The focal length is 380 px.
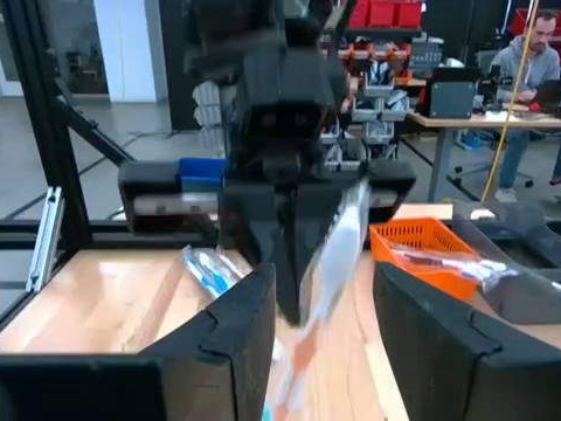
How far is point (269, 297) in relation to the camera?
8.4 cm

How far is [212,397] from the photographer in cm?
4.7

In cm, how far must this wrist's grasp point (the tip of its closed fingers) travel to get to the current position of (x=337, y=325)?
35.9

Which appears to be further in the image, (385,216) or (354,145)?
(354,145)

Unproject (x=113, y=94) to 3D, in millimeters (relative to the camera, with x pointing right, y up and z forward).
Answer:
(-2243, 1567, 5104)

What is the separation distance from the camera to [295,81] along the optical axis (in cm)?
19.9

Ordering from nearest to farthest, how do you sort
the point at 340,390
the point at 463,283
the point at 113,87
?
1. the point at 340,390
2. the point at 463,283
3. the point at 113,87

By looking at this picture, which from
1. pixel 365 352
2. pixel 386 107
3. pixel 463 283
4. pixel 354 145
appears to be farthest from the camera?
pixel 354 145

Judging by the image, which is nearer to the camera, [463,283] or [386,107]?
[463,283]

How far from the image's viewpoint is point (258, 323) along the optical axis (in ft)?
0.249

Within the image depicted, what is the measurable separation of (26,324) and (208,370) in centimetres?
50.9

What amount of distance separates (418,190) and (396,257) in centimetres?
273.5

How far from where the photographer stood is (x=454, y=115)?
2.031m

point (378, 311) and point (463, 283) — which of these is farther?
point (463, 283)

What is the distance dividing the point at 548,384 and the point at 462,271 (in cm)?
43.3

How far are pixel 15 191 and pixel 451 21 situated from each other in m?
4.692

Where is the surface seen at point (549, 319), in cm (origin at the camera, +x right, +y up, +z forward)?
(32.0, -13.0, 43.7)

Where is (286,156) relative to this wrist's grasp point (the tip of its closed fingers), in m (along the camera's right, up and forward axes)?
(-0.008, 0.052, 0.124)

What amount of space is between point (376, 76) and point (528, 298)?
182.4 centimetres

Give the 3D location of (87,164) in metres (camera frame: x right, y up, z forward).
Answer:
(-1.875, 0.447, 3.677)

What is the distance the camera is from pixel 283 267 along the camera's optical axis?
205 millimetres

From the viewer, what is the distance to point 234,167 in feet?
0.764

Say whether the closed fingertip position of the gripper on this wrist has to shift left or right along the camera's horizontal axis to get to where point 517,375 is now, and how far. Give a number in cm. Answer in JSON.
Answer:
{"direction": "right", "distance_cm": 1.9}

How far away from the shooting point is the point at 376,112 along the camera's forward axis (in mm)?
2048

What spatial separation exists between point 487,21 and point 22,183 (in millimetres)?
5003

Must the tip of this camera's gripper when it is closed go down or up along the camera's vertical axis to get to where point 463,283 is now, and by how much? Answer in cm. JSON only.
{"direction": "down", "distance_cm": 7.2}

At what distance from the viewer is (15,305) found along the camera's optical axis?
0.475 metres
